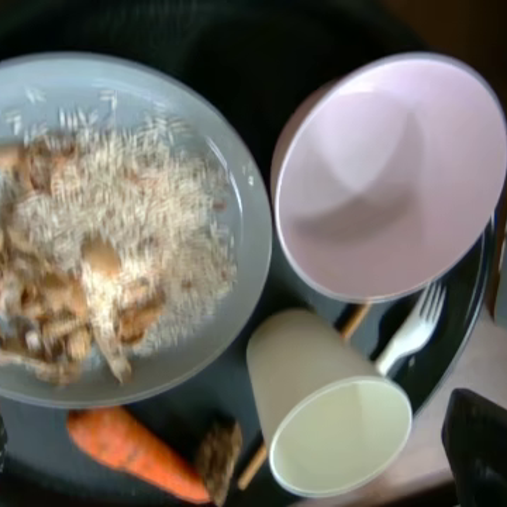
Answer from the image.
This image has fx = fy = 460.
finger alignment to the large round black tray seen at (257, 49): right 15 millimeters, then up 64 millimeters
